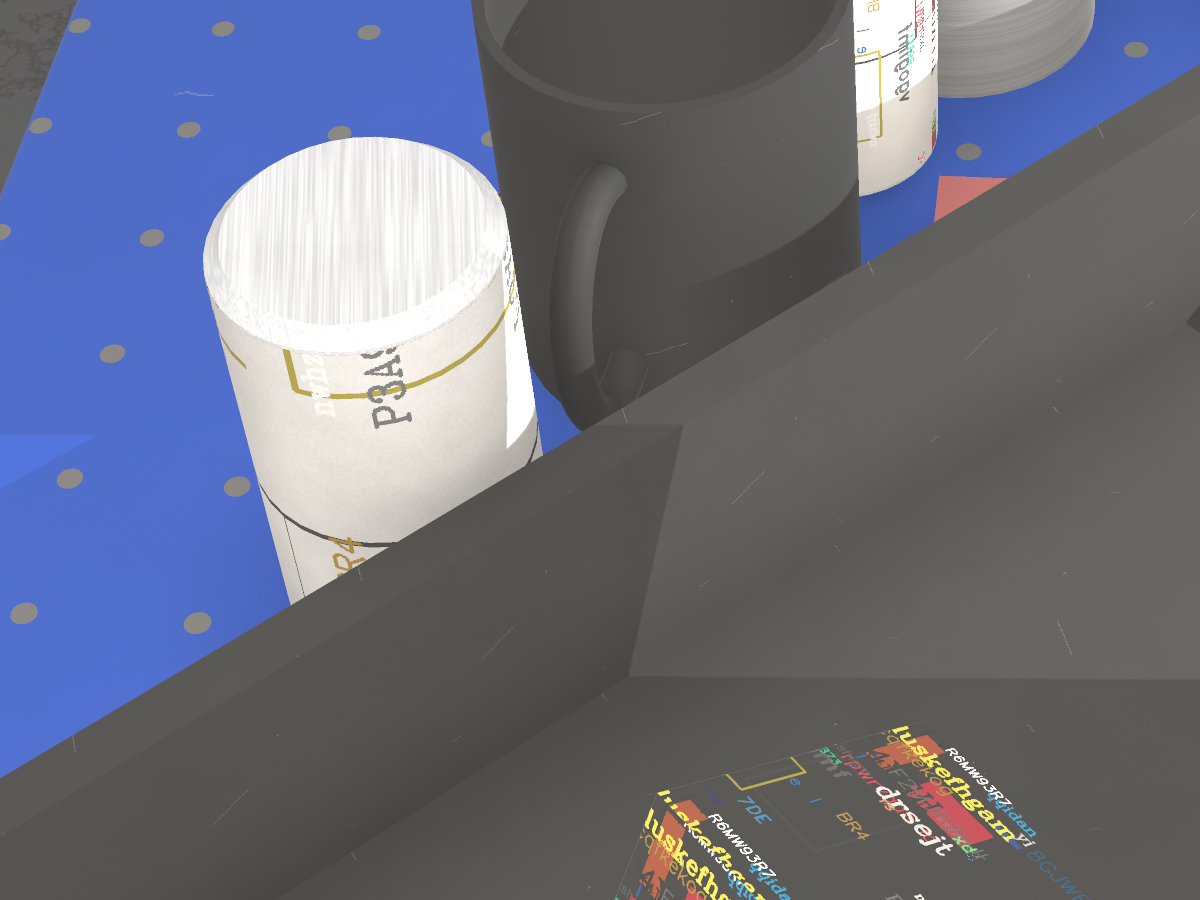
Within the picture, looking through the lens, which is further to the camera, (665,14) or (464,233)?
(665,14)

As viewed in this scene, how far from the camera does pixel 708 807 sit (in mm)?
557

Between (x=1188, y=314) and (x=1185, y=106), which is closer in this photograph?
(x=1185, y=106)

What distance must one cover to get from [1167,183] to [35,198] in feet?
1.046

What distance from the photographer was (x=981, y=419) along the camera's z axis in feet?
2.372

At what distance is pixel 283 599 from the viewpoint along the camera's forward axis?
2.375 feet

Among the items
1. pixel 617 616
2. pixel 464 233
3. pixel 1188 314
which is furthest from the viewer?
pixel 1188 314

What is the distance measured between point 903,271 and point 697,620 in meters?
0.096

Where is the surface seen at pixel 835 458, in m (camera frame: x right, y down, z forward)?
(0.055, 0.002, 0.694)

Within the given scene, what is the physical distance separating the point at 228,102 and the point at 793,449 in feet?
0.816

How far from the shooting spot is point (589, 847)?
2.177 feet

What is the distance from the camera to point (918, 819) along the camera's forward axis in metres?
0.573

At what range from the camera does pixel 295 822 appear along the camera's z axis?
649 mm

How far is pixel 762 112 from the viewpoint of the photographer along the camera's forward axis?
67.3cm

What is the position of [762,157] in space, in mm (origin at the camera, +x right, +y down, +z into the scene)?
(38, -68, 683)

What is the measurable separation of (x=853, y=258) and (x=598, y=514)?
128mm

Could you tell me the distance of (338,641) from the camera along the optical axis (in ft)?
2.035

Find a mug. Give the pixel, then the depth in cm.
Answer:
[666, 178], 68.0 cm
